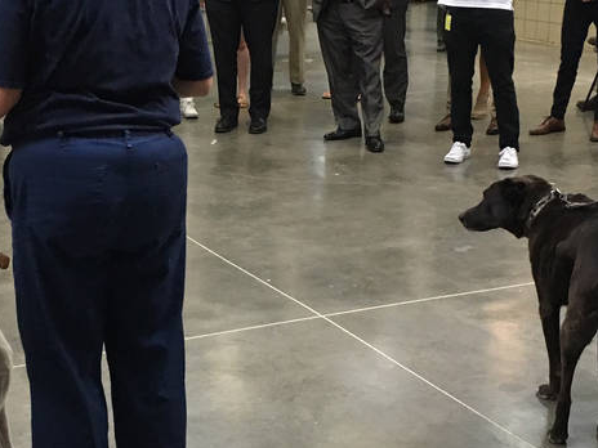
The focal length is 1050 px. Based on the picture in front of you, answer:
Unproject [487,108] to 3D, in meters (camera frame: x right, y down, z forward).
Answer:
(1.29, -0.79, 7.14)

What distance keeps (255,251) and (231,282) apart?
0.38m

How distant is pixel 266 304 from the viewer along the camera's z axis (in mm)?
3772

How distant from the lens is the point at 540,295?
2.91 m

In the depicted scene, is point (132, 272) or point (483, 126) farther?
point (483, 126)

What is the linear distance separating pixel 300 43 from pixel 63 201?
6.22 m

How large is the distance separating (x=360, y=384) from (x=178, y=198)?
4.20ft

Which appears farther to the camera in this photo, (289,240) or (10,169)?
(289,240)

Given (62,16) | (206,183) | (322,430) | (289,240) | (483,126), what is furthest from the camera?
(483,126)

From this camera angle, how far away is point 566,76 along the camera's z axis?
6.40m

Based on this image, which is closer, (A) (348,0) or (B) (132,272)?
(B) (132,272)

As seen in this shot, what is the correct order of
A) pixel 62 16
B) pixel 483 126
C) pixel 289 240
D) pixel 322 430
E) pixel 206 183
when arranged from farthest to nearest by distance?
pixel 483 126 > pixel 206 183 > pixel 289 240 > pixel 322 430 > pixel 62 16

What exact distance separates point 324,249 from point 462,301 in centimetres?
78

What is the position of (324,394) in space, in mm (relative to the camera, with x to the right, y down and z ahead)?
(73, 498, 3071)

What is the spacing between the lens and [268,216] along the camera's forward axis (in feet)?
15.9

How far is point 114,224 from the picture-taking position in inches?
77.0

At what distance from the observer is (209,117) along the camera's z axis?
705 cm

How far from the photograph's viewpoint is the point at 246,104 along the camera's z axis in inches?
287

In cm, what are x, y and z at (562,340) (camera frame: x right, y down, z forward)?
(68, 30, 270)

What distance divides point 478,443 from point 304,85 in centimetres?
572

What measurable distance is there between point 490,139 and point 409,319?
296 cm

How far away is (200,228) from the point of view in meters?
4.67

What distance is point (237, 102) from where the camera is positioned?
679cm
